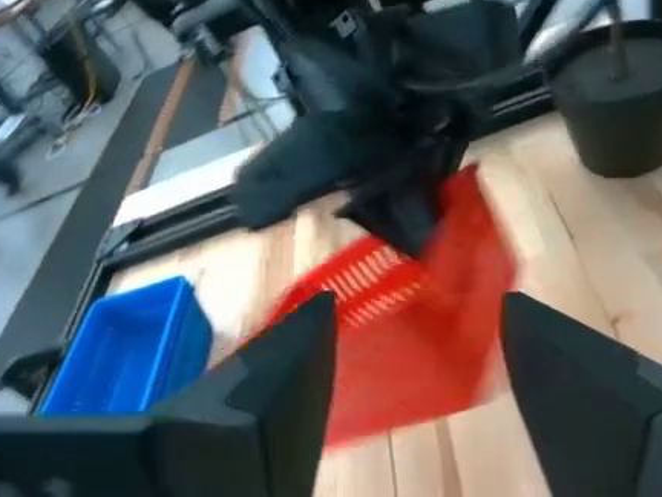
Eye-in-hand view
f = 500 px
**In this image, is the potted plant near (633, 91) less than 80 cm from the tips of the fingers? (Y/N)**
Y

